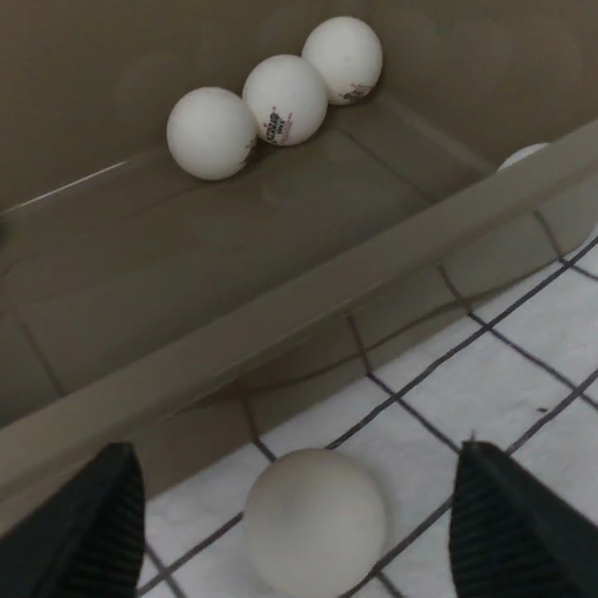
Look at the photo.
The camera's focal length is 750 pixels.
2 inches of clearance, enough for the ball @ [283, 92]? Yes
